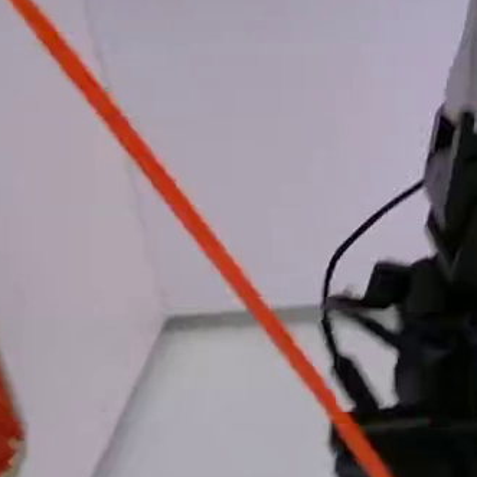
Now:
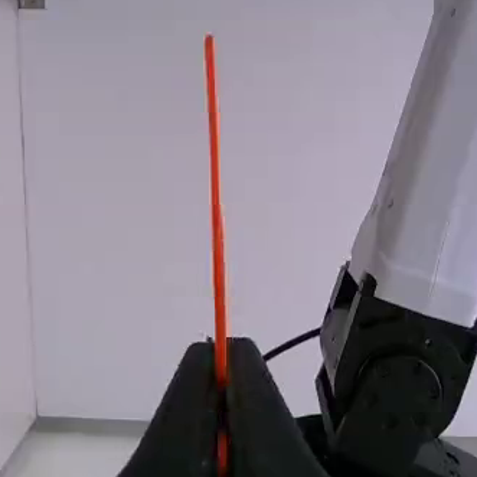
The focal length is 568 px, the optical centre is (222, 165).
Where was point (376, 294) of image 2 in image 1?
[476, 130]
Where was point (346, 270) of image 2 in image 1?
[442, 113]
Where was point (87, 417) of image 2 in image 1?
[212, 311]
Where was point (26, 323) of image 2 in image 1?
[141, 235]
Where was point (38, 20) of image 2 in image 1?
out of view
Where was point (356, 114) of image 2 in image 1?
out of view
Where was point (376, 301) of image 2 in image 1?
out of view
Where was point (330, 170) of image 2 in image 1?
[415, 34]
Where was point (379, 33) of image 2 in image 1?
out of view
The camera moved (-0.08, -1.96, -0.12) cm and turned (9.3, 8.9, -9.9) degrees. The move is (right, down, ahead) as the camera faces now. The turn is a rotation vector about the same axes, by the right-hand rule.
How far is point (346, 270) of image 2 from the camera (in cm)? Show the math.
In image 1: (442, 113)
Lens distortion: small
With the camera's turn undone = (442, 113) rotated by (-9.3, -8.9, 9.9) degrees = (344, 235)
Disparity in y = 235 - 270 = -35 px
Pixels from centre = 235 - 165 = 70 px
Depth = (focal length · move down - pixels from centre · move ahead) / disparity = (568 · (-1.96) - 70 · (-0.12)) / (-35) = (-1113.28 - (-8.4)) / (-35) = -1104.88 / (-35) = 31.6 cm
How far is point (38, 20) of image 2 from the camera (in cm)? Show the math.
In image 1: out of view, so can't triangulate
Depth ≈ 78.0 cm
